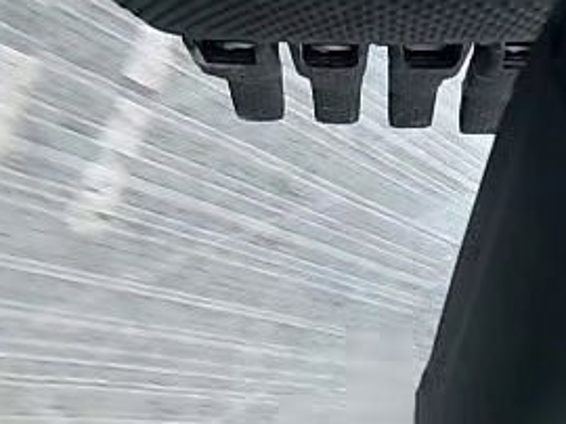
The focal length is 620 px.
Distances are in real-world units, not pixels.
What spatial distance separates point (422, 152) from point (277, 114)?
854 mm

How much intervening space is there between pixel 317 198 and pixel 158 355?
0.287 metres

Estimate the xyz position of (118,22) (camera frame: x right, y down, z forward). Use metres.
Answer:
(-0.158, -0.188, 0.655)

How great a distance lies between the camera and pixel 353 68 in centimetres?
12.5

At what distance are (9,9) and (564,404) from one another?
0.631 m

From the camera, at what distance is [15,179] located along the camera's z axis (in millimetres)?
627

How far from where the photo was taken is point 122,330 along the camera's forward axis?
28.10 inches

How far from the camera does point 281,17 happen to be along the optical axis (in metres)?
0.081

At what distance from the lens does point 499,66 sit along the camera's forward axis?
100 mm

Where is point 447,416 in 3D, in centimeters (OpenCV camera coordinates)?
(1.5, 1.9, 5.5)

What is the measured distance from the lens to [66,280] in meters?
0.670

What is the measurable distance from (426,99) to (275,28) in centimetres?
6.2

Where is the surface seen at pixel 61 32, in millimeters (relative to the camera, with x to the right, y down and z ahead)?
(-200, -166, 621)

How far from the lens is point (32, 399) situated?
0.670 m

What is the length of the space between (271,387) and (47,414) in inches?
11.33

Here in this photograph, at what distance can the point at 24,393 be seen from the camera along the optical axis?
66.3 cm

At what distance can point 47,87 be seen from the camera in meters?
0.626

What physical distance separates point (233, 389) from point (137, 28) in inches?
17.71
